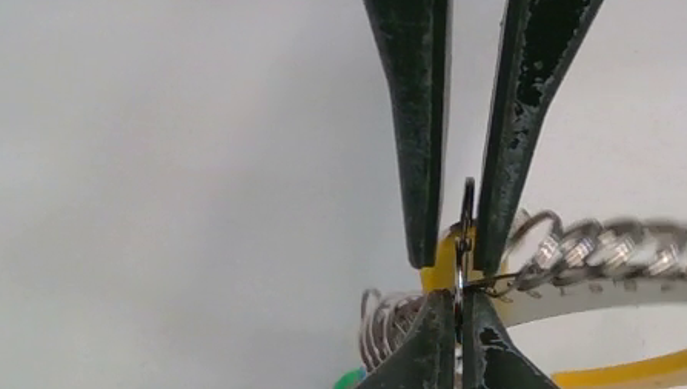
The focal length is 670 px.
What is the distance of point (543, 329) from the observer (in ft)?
0.850

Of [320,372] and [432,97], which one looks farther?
[320,372]

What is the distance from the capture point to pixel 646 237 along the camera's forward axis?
0.128 metres

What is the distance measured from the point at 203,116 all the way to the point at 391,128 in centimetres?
12.0

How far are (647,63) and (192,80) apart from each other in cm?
26.9

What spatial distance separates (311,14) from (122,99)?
0.421 ft

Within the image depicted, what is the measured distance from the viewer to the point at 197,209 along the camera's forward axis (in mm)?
368

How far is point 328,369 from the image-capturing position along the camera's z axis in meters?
0.285

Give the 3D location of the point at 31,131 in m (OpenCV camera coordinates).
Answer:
(-0.190, -0.038, 0.457)

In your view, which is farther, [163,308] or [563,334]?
[163,308]

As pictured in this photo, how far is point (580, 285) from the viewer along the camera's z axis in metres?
0.134

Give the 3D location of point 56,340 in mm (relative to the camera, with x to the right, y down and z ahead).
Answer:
(-137, 72, 349)

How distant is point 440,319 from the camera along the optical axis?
0.122m

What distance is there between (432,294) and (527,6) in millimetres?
64

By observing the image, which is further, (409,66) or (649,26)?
(649,26)

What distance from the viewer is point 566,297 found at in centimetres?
13.7

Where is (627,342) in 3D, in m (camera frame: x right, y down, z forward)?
(0.112, 0.058, 0.244)

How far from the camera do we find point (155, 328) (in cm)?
33.2

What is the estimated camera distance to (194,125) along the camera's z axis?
0.409 metres

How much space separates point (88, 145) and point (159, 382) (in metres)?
0.176

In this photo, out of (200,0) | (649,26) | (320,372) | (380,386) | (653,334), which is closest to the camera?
(380,386)

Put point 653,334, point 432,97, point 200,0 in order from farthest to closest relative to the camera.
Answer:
point 200,0
point 653,334
point 432,97

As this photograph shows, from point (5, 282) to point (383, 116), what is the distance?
219 millimetres
